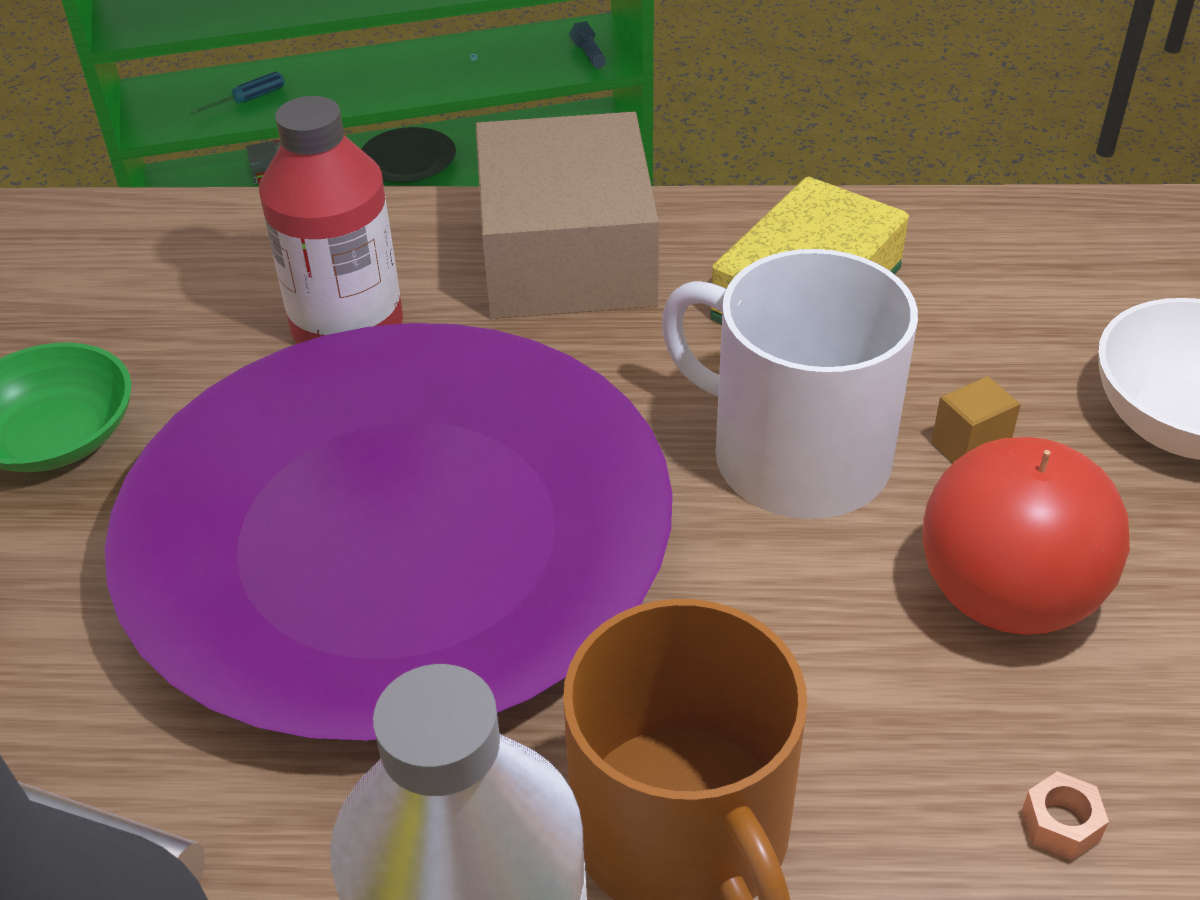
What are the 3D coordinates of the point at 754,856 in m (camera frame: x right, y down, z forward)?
(0.049, 0.129, 0.456)

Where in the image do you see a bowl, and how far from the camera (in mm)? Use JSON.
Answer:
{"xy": [58, 404], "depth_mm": 713}

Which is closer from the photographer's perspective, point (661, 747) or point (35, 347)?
point (661, 747)

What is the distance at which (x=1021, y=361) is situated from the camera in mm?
726

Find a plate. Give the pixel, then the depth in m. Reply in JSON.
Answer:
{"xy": [385, 524], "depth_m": 0.651}

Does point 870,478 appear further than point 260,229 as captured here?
No

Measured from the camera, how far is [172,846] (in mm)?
513

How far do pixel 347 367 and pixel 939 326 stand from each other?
0.997 feet

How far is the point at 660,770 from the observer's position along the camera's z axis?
21.89 inches

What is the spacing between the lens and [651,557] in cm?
61.0

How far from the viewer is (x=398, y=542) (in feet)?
2.11

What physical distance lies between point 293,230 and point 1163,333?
1.398ft

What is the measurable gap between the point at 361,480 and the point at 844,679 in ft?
0.79

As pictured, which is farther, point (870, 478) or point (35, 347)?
point (35, 347)

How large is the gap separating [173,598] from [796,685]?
0.903 feet

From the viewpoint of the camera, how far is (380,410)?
0.70m

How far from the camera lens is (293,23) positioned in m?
1.82

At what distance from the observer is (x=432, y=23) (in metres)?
2.69

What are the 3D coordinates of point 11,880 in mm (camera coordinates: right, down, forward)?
(-108, 79, 265)
